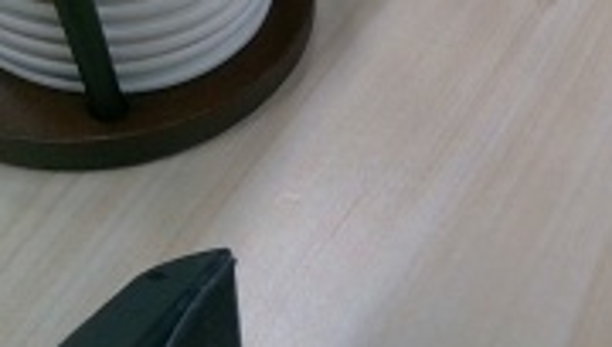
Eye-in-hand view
1. Does the gap between the lens and the spot at column 185, row 18 exceed 8.6 in?
no
2. Please report the distance between the lens and the spot at column 192, row 158. Roughly is fine.
Depth: 7 in.
3. How much distance separates the camera from the spot at column 460, row 273? Roughly is fine.
Close to 6 in.
4. How far does the spot at column 576, row 134 lie from the point of view of this shot? Roughly is fine.
Roughly 7 in from the viewpoint.
5. Say the depth of the spot at column 171, row 39. Roughly is fine.
6 in or so.
6. Does the spot at column 280, row 79 sit beyond the 3 in mark from the camera?
yes
